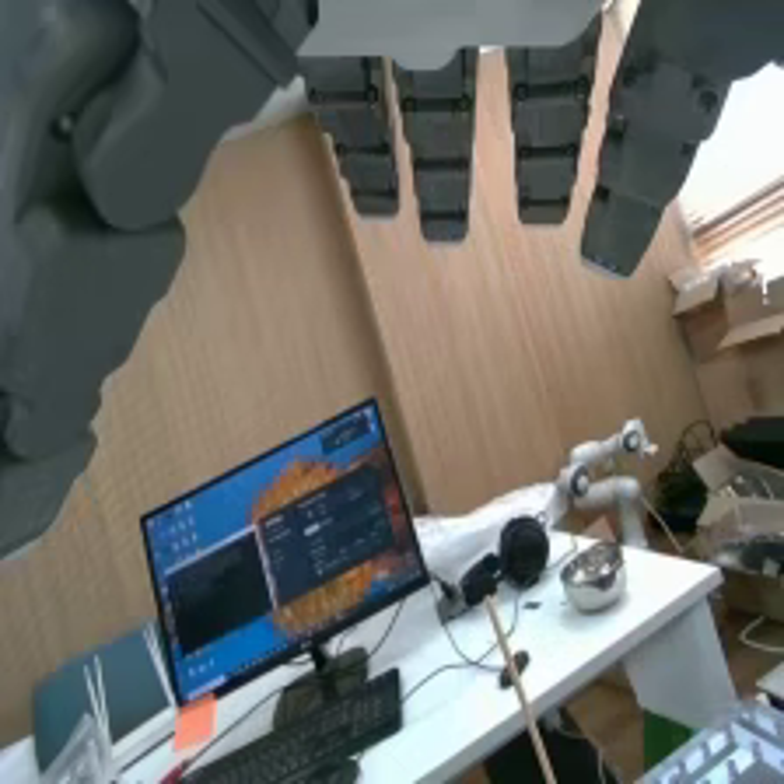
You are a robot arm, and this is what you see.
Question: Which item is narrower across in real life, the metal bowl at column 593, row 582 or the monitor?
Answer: The metal bowl.

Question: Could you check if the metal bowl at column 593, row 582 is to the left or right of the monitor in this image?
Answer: Right.

